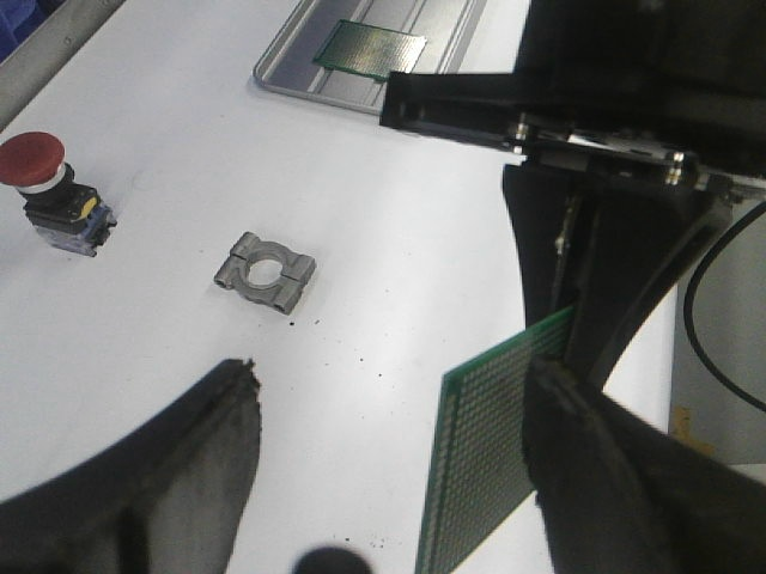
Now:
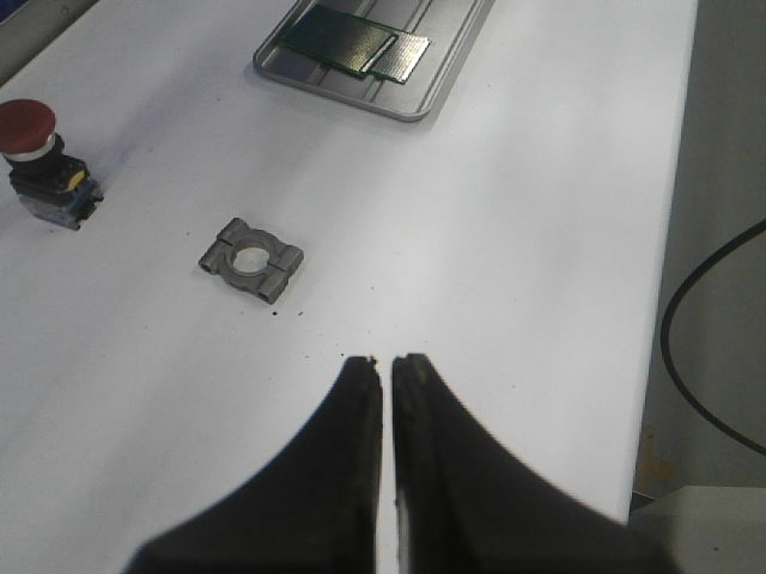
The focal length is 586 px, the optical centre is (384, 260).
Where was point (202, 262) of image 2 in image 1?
[217, 278]
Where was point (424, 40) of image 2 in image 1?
[421, 39]
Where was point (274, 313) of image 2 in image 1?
[291, 324]
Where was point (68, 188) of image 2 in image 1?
[82, 216]
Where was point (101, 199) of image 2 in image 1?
[114, 224]
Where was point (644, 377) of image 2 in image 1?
[668, 361]
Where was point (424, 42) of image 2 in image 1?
[421, 41]
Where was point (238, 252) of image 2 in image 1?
[252, 266]
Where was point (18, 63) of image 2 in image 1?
[25, 97]
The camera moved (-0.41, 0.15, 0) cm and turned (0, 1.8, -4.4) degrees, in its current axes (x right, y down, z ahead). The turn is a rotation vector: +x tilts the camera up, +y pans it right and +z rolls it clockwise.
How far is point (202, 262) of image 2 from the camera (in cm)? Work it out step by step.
In image 1: (217, 278)
Lens distortion: small
Without the rotation = (217, 278) rotated by (0, -1.8, 4.4) degrees = (196, 264)
Shift in x = 196 - 202 = -6 px, too small to triangulate
Estimated depth ≈ 35.3 cm
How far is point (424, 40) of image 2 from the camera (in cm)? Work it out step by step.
In image 1: (421, 39)
Lens distortion: small
Without the rotation = (421, 39) rotated by (0, -1.8, 4.4) degrees = (419, 42)
Shift in x = 419 - 424 = -5 px, too small to triangulate
Estimated depth ≈ 49.2 cm
